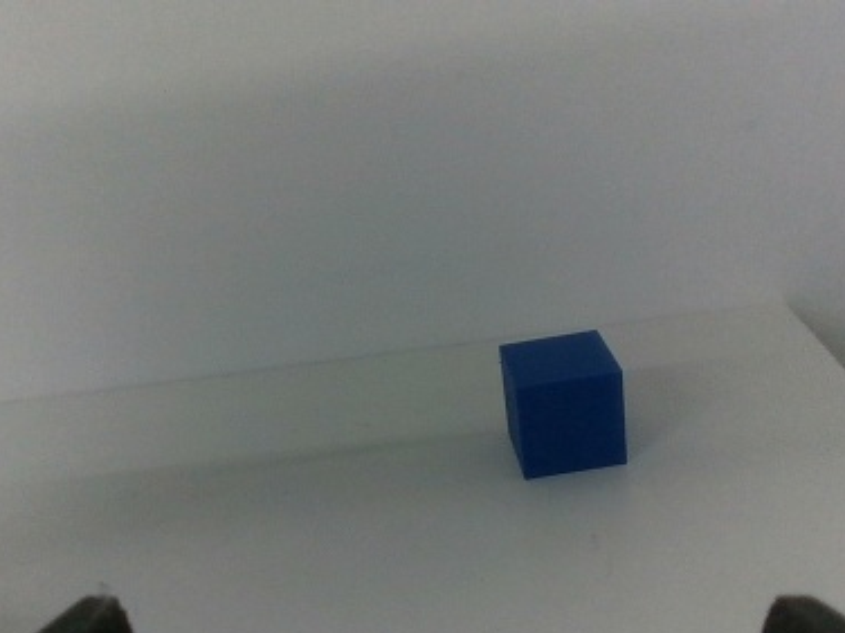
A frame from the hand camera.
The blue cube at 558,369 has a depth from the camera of 0.472 metres.
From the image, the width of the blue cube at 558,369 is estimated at 0.054 metres.
